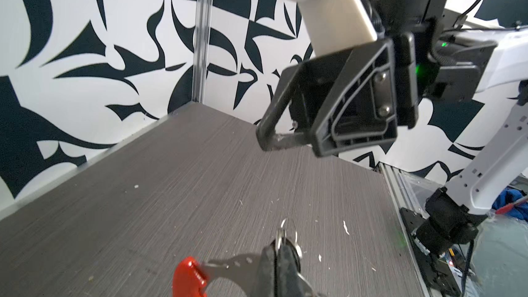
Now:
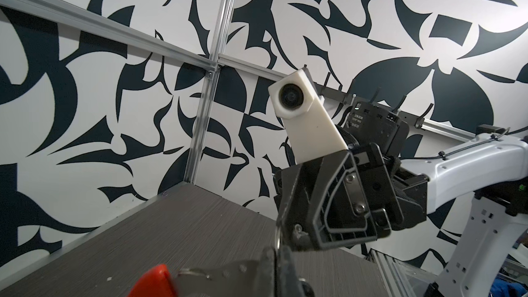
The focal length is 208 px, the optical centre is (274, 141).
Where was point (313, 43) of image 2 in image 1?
out of view
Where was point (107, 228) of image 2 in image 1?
[124, 144]
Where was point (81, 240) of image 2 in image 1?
[103, 155]
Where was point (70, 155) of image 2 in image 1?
[65, 69]
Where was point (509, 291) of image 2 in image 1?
[506, 196]
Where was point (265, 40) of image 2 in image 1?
out of view
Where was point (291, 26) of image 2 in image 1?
out of view
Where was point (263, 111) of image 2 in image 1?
[271, 16]
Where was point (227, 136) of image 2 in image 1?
[232, 49]
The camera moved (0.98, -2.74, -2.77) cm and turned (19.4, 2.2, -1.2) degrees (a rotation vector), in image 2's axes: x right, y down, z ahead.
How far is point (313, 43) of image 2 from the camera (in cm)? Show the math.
Same point in image 1: out of view, so can't triangulate
Depth: about 68.7 cm
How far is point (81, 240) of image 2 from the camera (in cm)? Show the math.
Same point in image 1: (103, 155)
Lens distortion: small, but non-square pixels can throw off triangulation
Depth: about 45.4 cm
